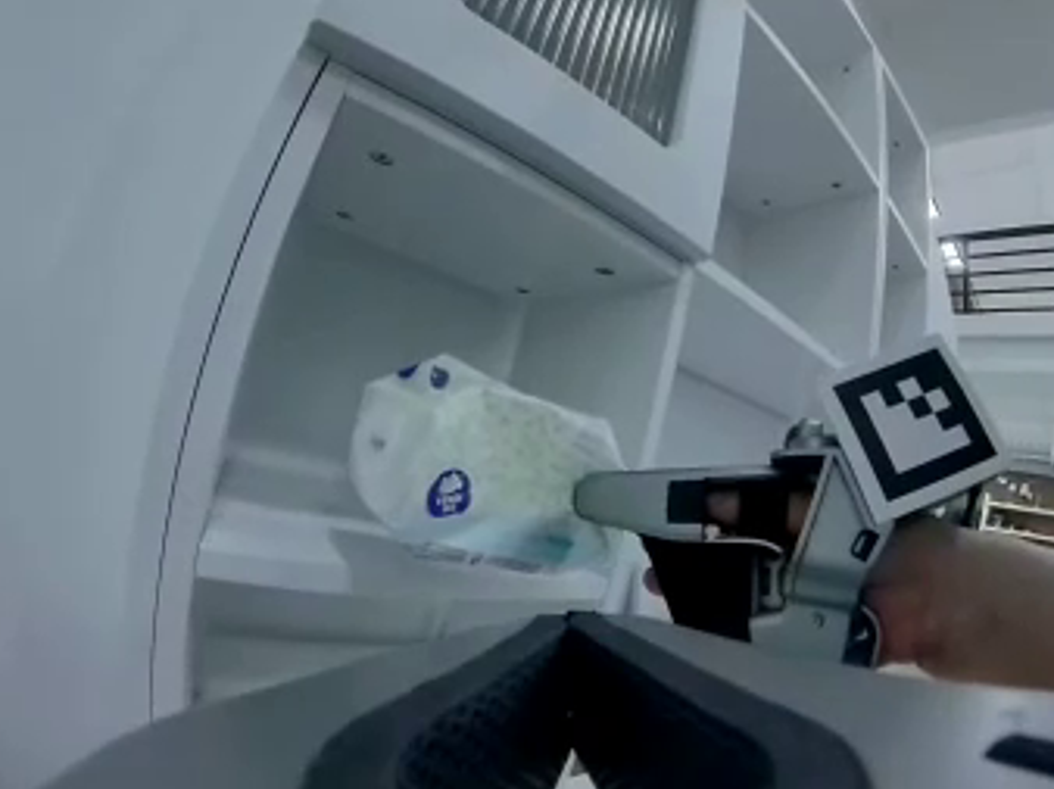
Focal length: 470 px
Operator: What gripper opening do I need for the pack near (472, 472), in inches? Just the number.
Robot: 3.4
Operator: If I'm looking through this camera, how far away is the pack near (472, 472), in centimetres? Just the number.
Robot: 21.3
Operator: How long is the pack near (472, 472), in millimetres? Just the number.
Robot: 124
